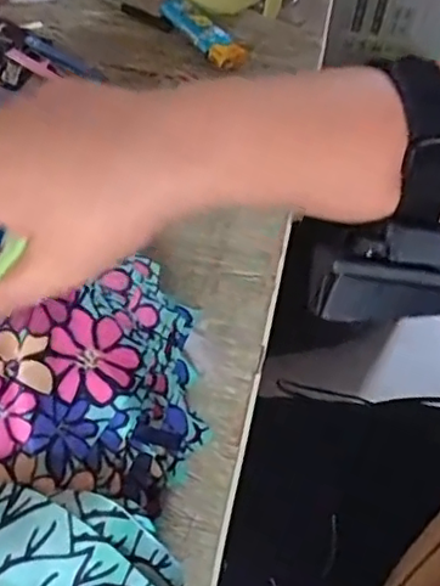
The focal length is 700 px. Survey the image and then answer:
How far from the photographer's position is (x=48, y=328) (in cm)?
27.8

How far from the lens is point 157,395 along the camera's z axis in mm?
306

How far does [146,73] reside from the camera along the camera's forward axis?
0.496 m

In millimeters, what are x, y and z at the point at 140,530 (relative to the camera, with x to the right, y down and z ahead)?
(-30, 88, 255)

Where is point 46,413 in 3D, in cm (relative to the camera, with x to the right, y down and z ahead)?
(-6.9, 4.8, 26.7)

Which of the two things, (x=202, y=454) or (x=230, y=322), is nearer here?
(x=202, y=454)

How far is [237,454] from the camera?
34.1cm

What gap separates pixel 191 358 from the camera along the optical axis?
1.210 ft

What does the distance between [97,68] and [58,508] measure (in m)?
0.347

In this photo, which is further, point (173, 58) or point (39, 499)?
point (173, 58)

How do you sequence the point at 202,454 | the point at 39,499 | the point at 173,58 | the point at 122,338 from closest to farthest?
the point at 39,499 < the point at 122,338 < the point at 202,454 < the point at 173,58

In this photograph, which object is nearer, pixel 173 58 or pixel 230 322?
pixel 230 322

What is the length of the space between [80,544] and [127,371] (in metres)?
0.076

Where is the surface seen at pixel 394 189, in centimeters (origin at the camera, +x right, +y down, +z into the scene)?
(6.6, -4.0, 28.1)

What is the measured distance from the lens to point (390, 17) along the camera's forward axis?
145.9 cm

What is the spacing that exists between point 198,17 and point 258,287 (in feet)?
0.759

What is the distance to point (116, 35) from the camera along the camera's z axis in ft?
1.699

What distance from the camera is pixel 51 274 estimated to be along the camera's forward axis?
266mm

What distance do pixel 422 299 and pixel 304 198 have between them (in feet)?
0.219

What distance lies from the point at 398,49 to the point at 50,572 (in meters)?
1.452

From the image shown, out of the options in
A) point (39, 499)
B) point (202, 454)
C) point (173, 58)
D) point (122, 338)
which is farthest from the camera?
point (173, 58)

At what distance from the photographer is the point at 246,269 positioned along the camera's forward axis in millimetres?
401

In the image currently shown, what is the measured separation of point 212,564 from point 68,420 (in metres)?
0.099
